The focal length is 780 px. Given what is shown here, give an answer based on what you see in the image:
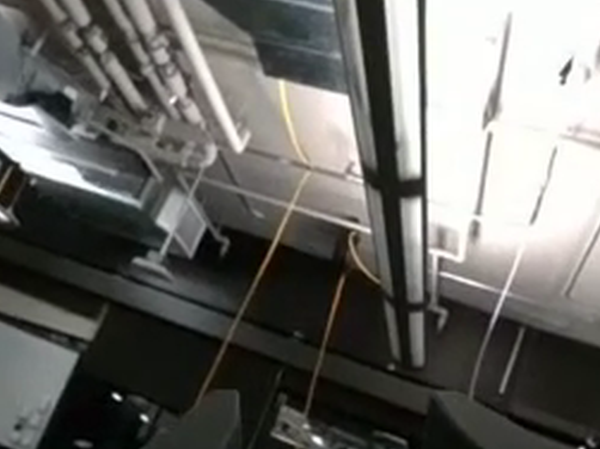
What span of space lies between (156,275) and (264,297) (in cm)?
80.7

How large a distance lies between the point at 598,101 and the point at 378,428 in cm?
275.8

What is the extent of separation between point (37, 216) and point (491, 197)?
348.4 cm

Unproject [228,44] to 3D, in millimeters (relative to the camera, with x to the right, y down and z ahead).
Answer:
(-336, -822, 3627)

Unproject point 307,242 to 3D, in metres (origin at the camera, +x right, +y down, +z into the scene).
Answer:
(0.042, 0.136, 5.562)

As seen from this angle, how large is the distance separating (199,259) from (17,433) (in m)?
1.78

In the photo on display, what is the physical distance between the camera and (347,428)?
510.2 cm

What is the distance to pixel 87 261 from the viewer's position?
5.69m

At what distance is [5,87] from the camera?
3937mm

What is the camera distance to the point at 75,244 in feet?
18.82

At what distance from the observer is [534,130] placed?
3374 mm

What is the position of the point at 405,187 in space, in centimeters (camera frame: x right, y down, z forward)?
(34.8, -12.0, 264.1)

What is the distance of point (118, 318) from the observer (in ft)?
18.07

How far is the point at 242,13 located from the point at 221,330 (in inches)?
127.23

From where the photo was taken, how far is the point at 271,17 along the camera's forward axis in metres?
2.53

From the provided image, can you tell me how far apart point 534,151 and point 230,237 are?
2716mm

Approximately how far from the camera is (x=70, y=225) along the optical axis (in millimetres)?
5809

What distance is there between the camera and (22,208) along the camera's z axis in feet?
19.12
